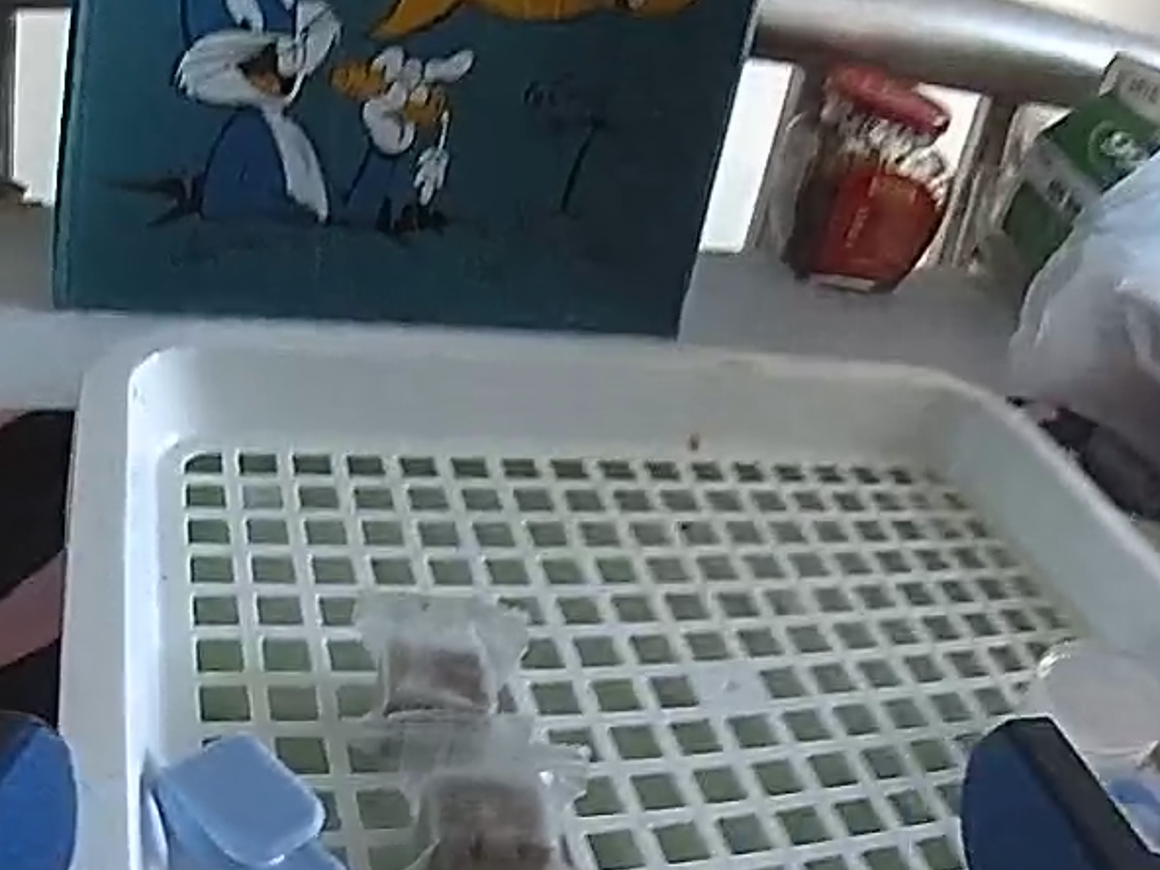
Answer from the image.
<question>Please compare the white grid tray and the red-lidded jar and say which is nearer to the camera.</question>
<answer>white grid tray</answer>
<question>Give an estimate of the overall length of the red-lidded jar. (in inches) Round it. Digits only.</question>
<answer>4</answer>
